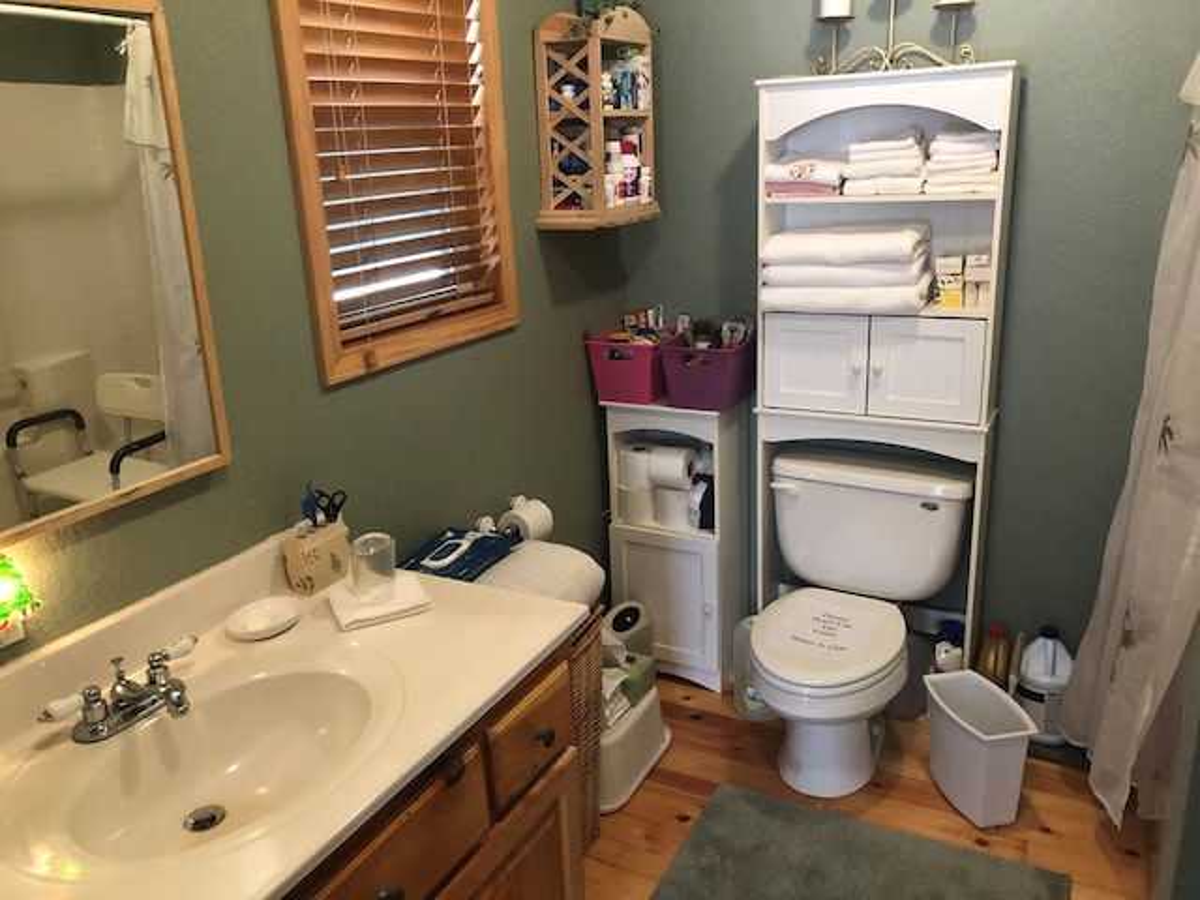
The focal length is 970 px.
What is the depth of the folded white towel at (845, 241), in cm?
222.7
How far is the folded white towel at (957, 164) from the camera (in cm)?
210.4
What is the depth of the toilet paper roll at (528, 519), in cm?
223.8
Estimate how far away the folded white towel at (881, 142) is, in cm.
218.8
